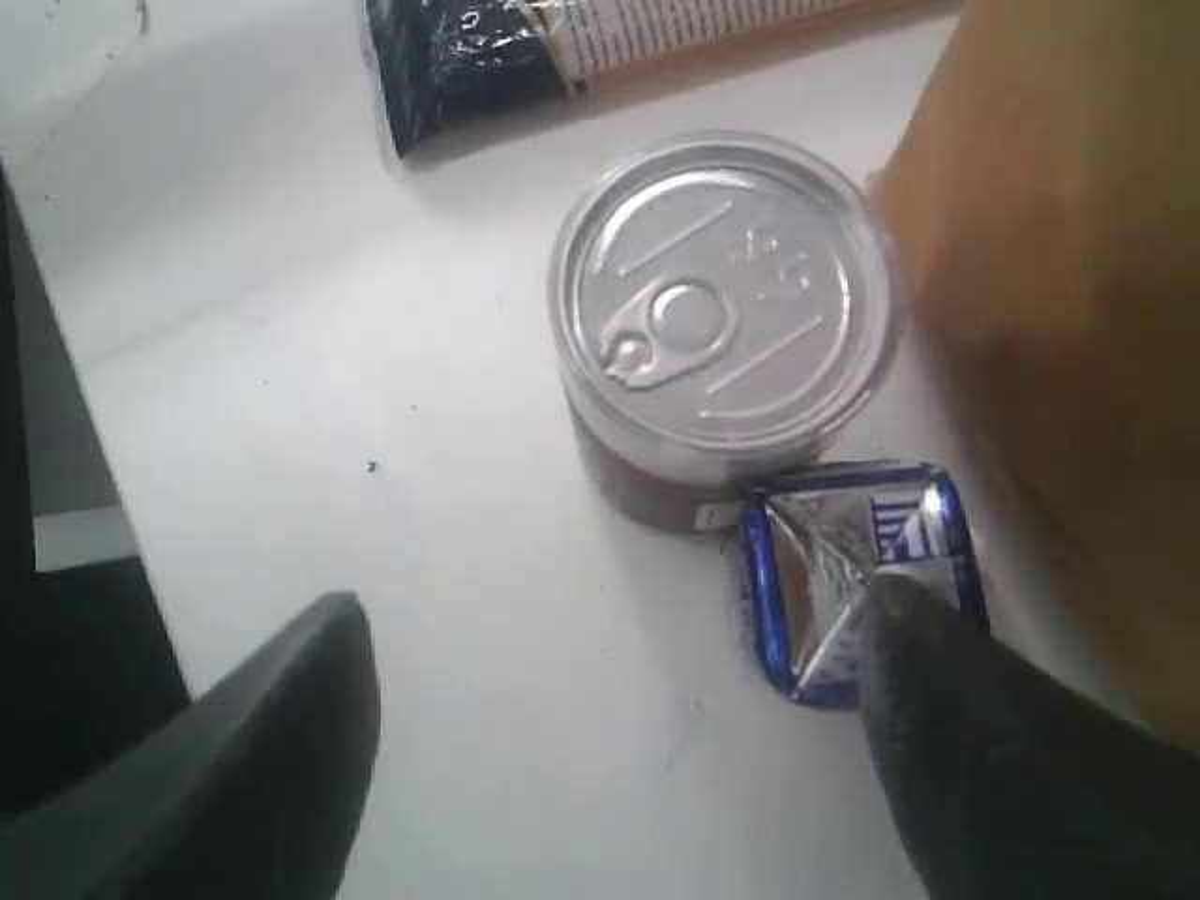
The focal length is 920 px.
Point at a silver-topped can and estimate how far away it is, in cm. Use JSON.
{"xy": [722, 272], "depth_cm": 19.7}
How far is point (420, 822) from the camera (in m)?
0.274
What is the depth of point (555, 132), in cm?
34.3
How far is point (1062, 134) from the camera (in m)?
0.195
